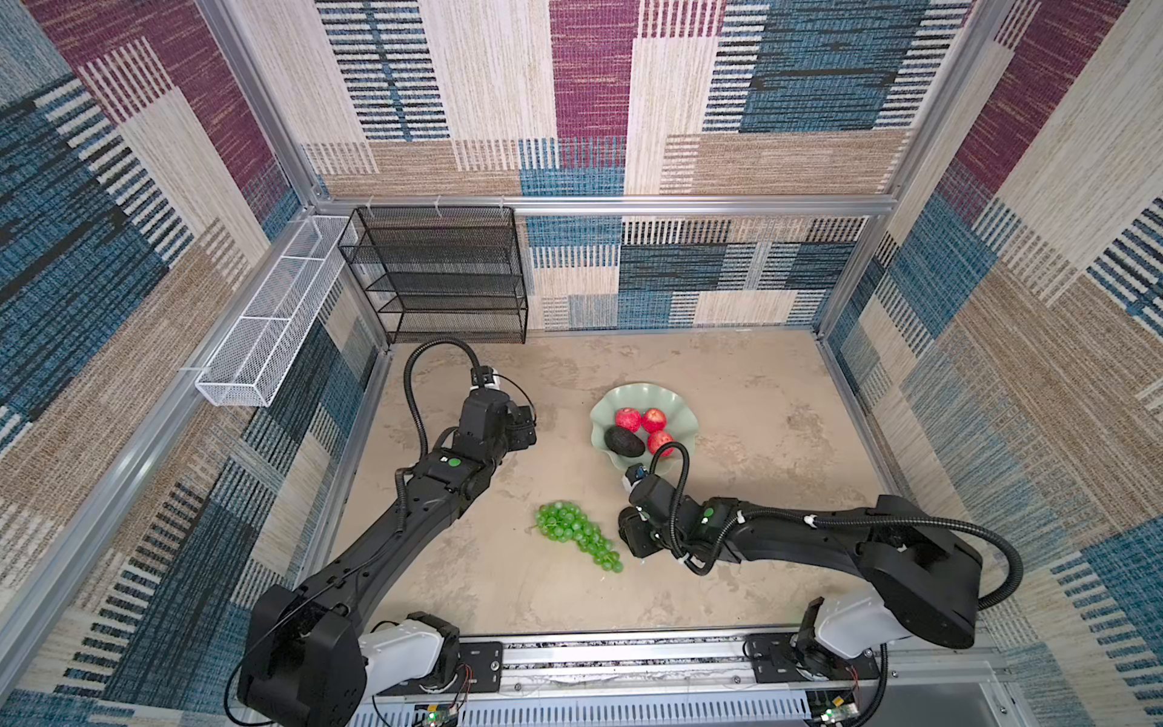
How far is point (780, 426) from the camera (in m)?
1.040
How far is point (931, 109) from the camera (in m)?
0.835
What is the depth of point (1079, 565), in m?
0.627
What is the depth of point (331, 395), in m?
1.026
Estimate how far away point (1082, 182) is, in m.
0.608
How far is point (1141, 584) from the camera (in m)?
0.556
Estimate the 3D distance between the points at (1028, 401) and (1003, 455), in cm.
10.2
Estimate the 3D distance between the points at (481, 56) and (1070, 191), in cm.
88.6
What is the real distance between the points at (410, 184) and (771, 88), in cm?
70.8
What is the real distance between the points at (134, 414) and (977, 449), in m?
1.261
